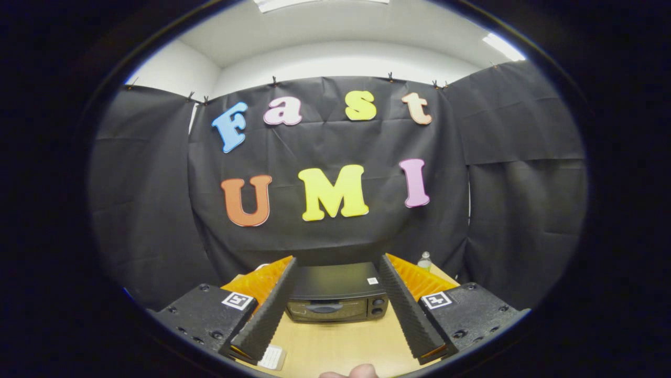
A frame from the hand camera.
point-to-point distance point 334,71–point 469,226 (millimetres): 1535
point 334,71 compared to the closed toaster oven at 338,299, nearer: closed toaster oven at 338,299
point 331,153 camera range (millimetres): 841
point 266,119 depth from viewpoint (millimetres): 819
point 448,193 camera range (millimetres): 870
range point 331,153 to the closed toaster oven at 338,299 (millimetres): 733
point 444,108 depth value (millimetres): 886
